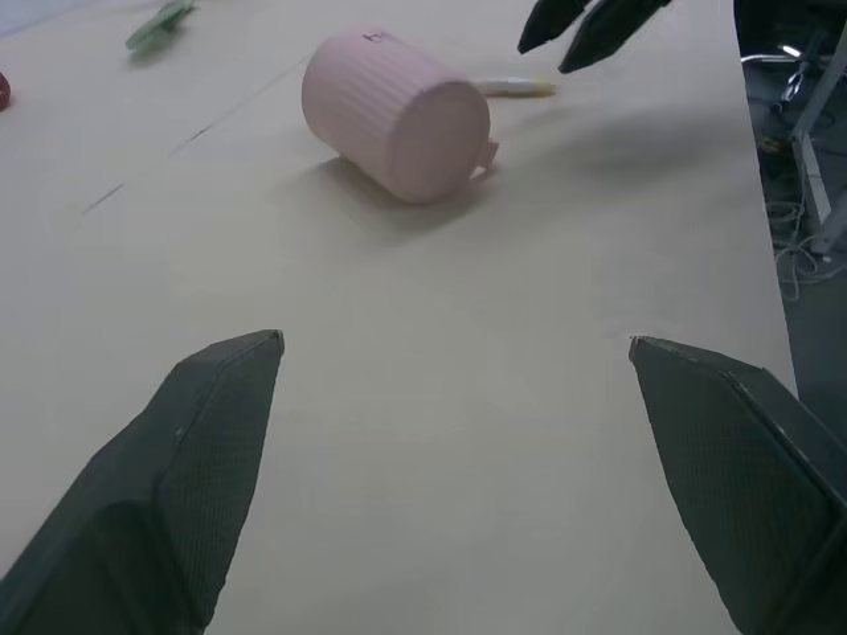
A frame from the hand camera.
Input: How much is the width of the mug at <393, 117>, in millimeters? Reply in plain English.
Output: The width of the mug at <393, 117> is 65 millimeters.
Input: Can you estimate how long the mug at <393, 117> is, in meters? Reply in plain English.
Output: Based on the photo, the length of the mug at <393, 117> is estimated at 0.107 meters.
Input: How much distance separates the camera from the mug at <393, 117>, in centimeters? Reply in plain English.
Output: In camera coordinates, the mug at <393, 117> has a depth of 24.8 centimeters.
